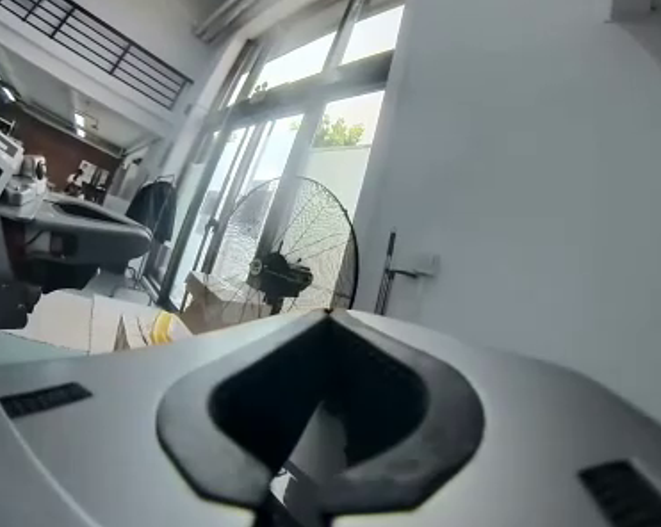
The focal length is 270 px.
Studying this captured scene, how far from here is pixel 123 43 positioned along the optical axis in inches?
127.95

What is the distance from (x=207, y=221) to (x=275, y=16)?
12.299 ft

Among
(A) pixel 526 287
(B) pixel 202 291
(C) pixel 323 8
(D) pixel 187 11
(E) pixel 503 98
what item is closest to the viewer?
(A) pixel 526 287

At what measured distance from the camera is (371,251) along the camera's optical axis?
46.45 inches

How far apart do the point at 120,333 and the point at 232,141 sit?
2.736 m

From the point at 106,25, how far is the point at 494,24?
21.048 feet

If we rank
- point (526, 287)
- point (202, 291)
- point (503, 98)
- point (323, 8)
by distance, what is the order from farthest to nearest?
point (323, 8) → point (202, 291) → point (503, 98) → point (526, 287)

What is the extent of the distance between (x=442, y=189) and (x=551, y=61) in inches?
30.39

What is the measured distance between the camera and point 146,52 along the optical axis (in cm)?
360.7

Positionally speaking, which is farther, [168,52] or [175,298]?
[168,52]

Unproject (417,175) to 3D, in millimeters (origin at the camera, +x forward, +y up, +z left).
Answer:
(1098, 372, -387)

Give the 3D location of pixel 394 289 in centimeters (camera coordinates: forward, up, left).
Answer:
(109.4, -10.9, -25.5)

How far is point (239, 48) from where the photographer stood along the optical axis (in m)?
3.913

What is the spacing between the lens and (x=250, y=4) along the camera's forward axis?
322.4cm

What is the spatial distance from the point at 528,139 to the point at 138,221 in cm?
394.5

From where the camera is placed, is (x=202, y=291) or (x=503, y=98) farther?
(x=202, y=291)

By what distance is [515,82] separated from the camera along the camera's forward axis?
2.741 feet

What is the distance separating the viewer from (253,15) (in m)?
3.319

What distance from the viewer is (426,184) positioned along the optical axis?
1.066m

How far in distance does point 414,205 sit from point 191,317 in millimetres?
1502

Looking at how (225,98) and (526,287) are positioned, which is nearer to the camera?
(526,287)

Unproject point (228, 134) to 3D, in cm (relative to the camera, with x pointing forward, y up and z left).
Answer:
(323.0, 170.1, 141.9)

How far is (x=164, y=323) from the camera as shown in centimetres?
97.6
